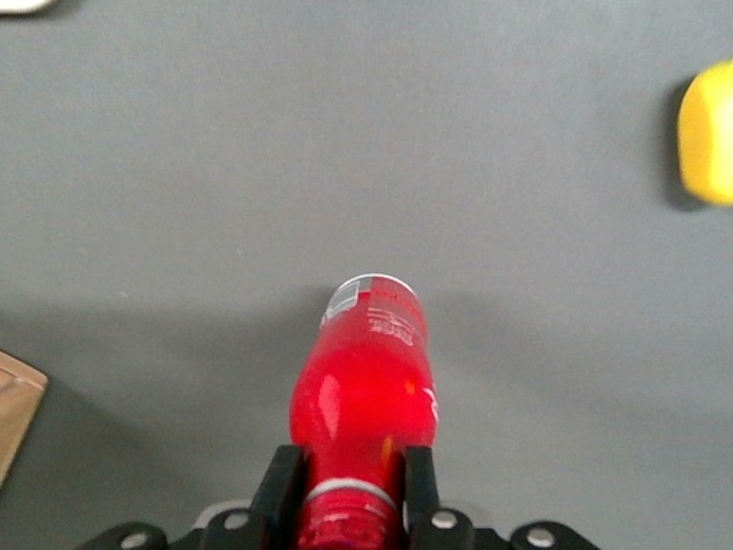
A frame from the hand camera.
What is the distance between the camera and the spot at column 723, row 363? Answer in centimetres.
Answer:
38.4
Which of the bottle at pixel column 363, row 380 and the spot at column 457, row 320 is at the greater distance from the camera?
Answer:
spot at column 457, row 320
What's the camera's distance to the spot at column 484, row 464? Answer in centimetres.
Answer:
40.3
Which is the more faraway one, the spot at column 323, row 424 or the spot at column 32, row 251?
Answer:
spot at column 32, row 251
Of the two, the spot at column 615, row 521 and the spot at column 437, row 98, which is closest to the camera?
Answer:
spot at column 437, row 98
